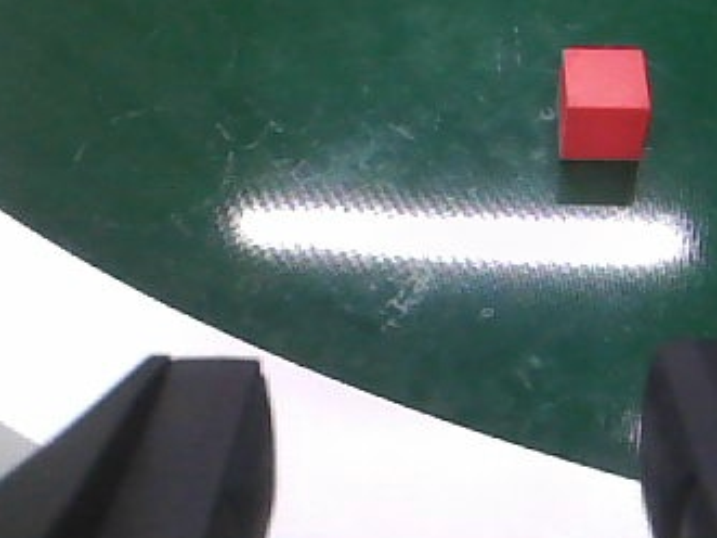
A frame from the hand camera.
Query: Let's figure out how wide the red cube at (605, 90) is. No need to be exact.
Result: 4 centimetres
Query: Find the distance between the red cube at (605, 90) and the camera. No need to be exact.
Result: 44 centimetres
